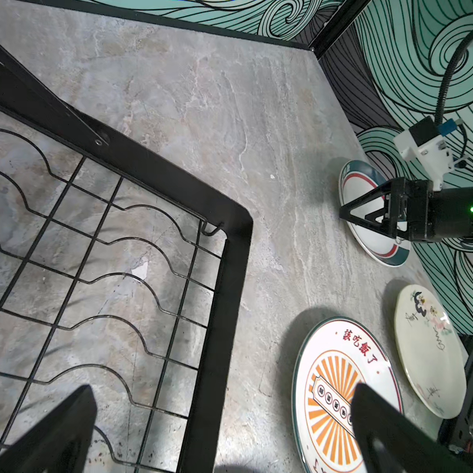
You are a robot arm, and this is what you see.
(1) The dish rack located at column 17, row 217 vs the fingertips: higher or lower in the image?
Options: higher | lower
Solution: higher
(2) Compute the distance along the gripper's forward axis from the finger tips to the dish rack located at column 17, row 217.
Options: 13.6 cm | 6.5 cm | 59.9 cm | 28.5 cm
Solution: 13.6 cm
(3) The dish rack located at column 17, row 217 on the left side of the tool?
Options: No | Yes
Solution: Yes
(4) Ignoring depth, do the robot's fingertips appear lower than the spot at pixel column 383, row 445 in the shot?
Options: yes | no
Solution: no
